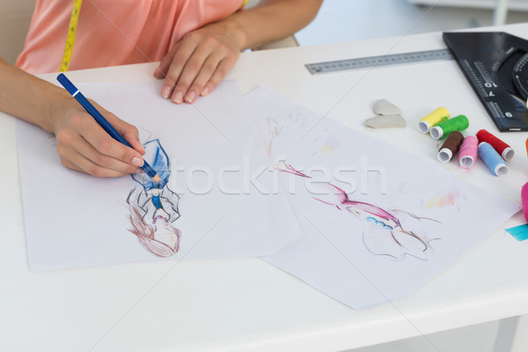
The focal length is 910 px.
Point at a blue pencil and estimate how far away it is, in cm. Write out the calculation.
Pixel: (102, 121)
Endpoints: (59, 74), (158, 181)
Span in pixels = √((158 − 59)² + (181 − 74)²) = 146 px
Actual span ≈ 16.9 cm
Distance from the camera = focal length × actual span ÷ span in pixels = 910 × 16.9 ÷ 146 = 105.3 cm
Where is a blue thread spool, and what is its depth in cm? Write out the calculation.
Pixel: (449, 127)
Endpoints: (430, 134), (468, 120)
Span in pixels = √((468 − 430)² + (134 − 120)²) = 40 px
Actual span ≈ 4.9 cm
Distance from the camera = focal length × actual span ÷ span in pixels = 910 × 4.9 ÷ 40 = 111.5 cm
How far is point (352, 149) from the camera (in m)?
1.09
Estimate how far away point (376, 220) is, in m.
0.99
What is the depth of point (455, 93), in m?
1.20
